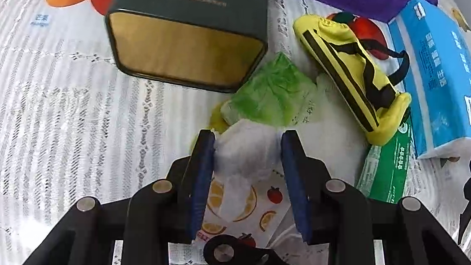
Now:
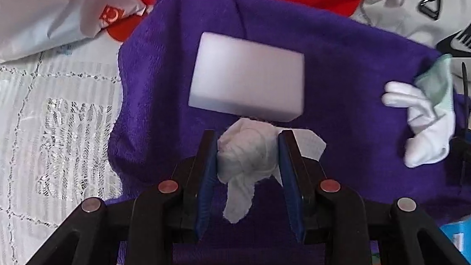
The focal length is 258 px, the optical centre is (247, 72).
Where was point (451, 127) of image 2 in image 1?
out of view
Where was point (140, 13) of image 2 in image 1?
out of view
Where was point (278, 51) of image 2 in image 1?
out of view
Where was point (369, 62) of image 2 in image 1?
out of view
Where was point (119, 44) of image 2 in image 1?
out of view
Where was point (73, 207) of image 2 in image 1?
out of view
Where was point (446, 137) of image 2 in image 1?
out of view
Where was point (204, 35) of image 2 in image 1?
out of view
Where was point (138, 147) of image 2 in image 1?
out of view
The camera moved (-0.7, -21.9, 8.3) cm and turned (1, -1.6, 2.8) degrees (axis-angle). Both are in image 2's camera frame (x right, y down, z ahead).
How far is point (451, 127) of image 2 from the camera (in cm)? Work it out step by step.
In image 1: out of view, so can't triangulate
Depth: about 19.5 cm
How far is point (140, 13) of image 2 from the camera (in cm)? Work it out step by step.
In image 1: out of view, so can't triangulate
Depth: about 22.7 cm
